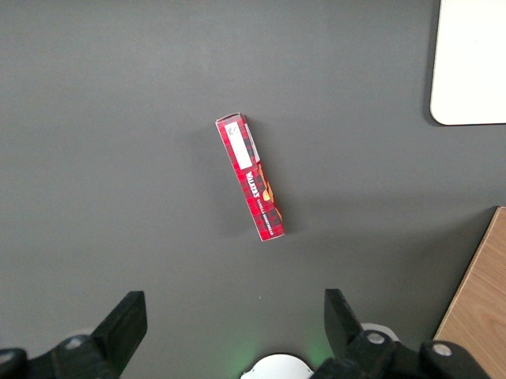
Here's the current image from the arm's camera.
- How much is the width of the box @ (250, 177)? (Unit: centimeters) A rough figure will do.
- To fit around the box @ (250, 177), the fingers should spread 4 cm.
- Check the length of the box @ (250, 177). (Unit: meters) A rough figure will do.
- Along its longest axis, the box @ (250, 177) measures 0.21 m.
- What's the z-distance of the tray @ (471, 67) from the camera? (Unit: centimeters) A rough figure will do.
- The tray @ (471, 67) appears at a camera distance of 52 cm.
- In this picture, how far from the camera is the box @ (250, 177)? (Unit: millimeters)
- The box @ (250, 177) appears at a camera distance of 489 mm.
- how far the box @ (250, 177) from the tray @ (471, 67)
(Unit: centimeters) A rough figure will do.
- Measured point to point, the box @ (250, 177) and the tray @ (471, 67) are 43 cm apart.
